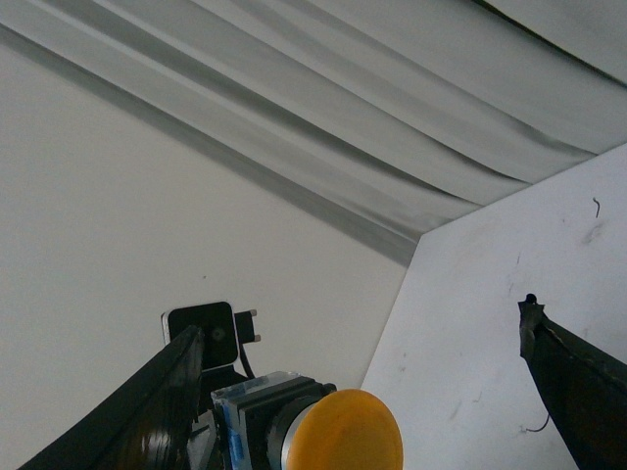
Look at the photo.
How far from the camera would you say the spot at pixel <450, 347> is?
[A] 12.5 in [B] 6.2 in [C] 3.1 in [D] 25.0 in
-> D
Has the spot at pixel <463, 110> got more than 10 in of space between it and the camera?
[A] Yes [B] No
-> A
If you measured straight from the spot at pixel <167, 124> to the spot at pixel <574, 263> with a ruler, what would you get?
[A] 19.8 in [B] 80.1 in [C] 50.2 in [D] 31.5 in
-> D
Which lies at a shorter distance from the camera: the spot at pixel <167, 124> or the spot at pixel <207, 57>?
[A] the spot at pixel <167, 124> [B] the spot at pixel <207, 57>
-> B
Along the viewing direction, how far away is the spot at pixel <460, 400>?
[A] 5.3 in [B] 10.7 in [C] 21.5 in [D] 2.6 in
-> C
